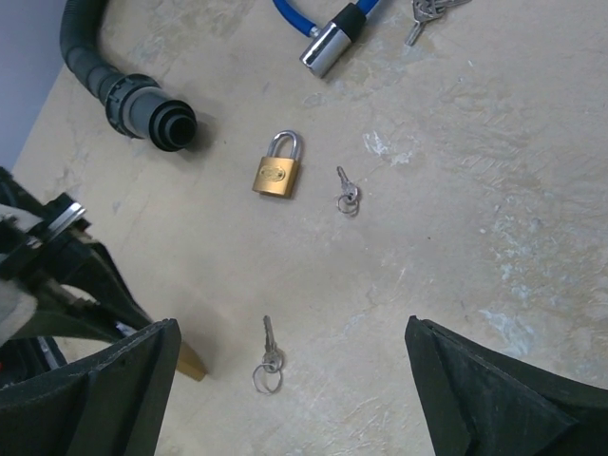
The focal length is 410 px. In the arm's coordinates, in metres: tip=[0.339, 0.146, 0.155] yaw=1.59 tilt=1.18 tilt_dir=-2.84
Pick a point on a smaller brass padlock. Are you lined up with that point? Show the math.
Smaller brass padlock: pixel (276, 175)
Spot straight below the gripper: (419, 355)
Offset right in the picture ≈ -0.097 m
Offset up in the picture ≈ 0.149 m
Picture right, in the arm's axes = (cos(yaw), sin(yaw)) = (cos(1.59), sin(1.59)) = (-0.019, 1.000)
Picture up, in the arm's axes = (-sin(yaw), cos(yaw)) = (-1.000, -0.019)
Move = offset right × picture right + offset up × picture up = -0.097 × (-0.019, 1.000) + 0.149 × (-1.000, -0.019) = (-0.147, -0.100) m
Target = tip + move = (0.339, 0.146) + (-0.147, -0.100) = (0.192, 0.046) m
Distance to move = √((-0.147)² + (-0.100)²) = 0.178 m
Lined up (within 0.02 m)? 0.178 ≥ 0.02, so no
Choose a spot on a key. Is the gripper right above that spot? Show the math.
Key: pixel (269, 354)
Spot straight below the gripper: (419, 355)
Offset right in the picture ≈ -0.116 m
Offset up in the picture ≈ 0.006 m
Picture right, in the arm's axes = (cos(yaw), sin(yaw)) = (cos(1.59), sin(1.59)) = (-0.019, 1.000)
Picture up, in the arm's axes = (-sin(yaw), cos(yaw)) = (-1.000, -0.019)
Move = offset right × picture right + offset up × picture up = -0.116 × (-0.019, 1.000) + 0.006 × (-1.000, -0.019) = (-0.004, -0.116) m
Target = tip + move = (0.339, 0.146) + (-0.004, -0.116) = (0.335, 0.030) m
Distance to move = √((-0.004)² + (-0.116)²) = 0.116 m
Lined up (within 0.02 m)? 0.116 ≥ 0.02, so no
